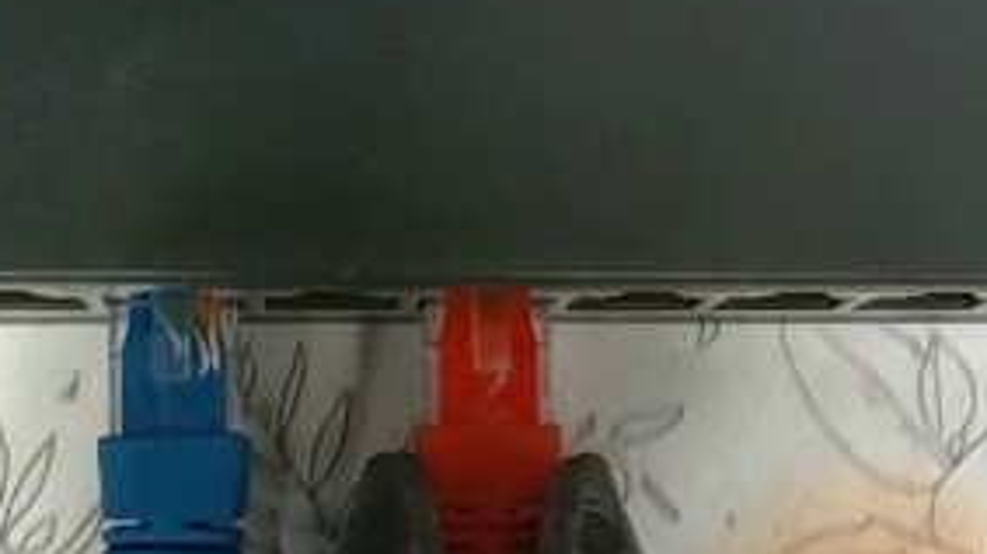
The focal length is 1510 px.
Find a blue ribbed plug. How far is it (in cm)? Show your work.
Location: (176, 458)
Edges: (106, 513), (245, 513)
Apparent size = 245 − 106 = 139 px
True size ≈ 1.2 cm
Depth = focal length × true size / apparent size = 1510 × 1.2 / 139 = 13.0 cm
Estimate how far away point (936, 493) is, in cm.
15.9
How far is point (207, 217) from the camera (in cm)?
13.1
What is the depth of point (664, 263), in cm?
13.5
